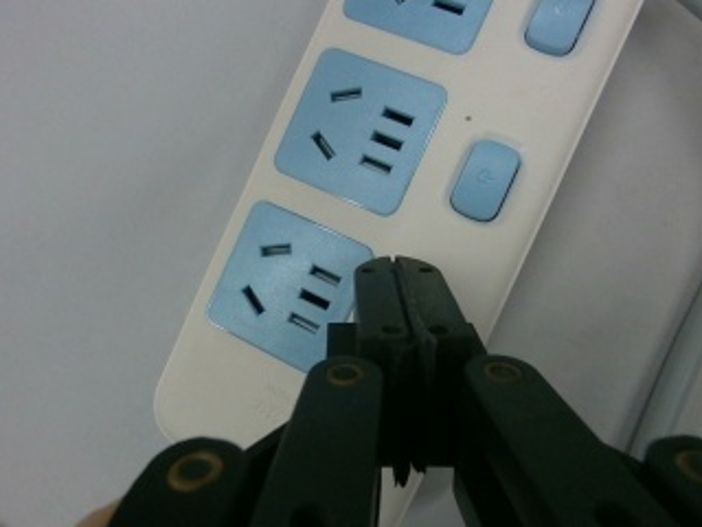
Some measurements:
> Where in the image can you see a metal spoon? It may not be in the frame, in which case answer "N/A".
N/A
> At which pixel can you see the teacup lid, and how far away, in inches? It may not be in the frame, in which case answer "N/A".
N/A
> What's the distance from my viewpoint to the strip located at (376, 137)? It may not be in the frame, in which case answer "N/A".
4.6 in
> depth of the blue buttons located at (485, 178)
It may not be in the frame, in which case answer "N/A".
4.3 in
